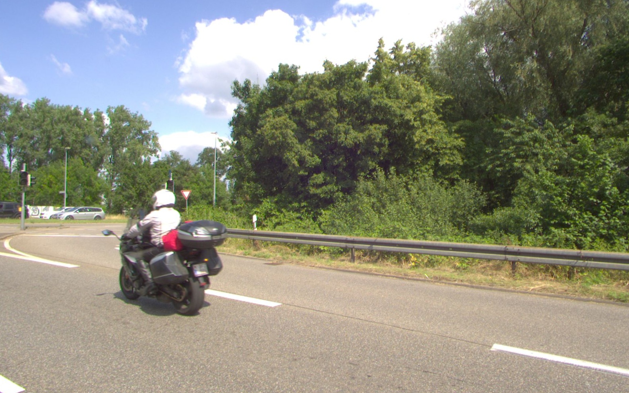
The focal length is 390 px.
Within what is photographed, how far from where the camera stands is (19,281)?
743 cm

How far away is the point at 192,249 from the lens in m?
5.12

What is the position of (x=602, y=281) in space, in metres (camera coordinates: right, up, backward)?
(5.62, -1.58, -7.33)

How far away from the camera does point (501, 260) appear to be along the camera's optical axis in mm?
7929

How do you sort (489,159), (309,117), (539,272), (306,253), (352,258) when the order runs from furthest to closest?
(309,117), (489,159), (306,253), (352,258), (539,272)

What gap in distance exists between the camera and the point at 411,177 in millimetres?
23474

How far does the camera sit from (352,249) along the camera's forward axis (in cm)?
1036

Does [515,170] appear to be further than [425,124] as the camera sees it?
No

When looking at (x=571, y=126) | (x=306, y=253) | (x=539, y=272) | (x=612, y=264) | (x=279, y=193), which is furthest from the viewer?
(x=279, y=193)

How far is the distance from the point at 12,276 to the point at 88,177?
265 ft

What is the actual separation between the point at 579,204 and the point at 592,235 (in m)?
1.18

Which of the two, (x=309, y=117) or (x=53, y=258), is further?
(x=309, y=117)

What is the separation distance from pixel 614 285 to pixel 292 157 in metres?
16.0

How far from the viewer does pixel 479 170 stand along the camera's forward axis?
2368 cm

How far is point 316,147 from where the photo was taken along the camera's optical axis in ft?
72.8

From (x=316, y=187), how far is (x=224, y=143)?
84.7ft

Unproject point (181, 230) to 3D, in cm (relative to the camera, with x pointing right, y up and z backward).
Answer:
(-184, -45, -547)

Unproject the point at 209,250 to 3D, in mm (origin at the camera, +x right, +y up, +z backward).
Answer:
(-1320, -648, -4949)

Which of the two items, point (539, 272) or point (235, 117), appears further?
point (235, 117)

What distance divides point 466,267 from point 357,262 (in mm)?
2852

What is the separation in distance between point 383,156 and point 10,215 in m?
31.9

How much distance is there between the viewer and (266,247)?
13.7 metres

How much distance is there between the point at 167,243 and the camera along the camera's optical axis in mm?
5370
